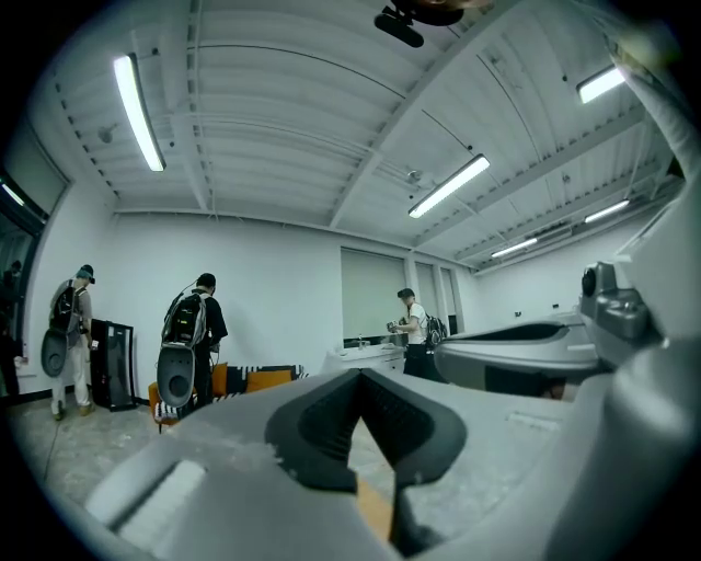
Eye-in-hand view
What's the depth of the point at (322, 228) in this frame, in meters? around 2.38 m
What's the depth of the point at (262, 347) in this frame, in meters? around 1.79 m
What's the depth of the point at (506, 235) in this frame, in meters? around 2.71 m
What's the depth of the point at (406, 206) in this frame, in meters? around 2.24 m
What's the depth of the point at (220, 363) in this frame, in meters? around 1.52 m
